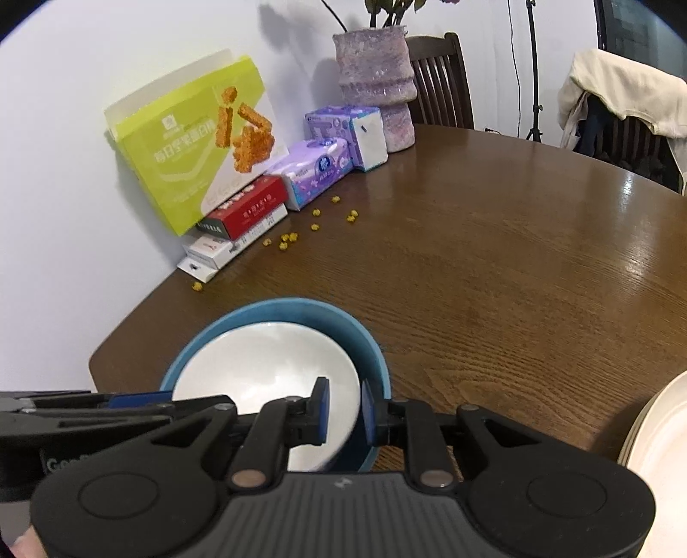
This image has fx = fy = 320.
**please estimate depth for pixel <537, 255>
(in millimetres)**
292 millimetres

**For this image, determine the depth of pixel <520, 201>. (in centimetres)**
36.1 centimetres

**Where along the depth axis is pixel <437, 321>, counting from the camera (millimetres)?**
266 millimetres

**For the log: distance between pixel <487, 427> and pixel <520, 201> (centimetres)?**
38.5 centimetres

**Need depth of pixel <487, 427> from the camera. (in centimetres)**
7.9 centimetres

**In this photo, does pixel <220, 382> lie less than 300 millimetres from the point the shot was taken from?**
yes

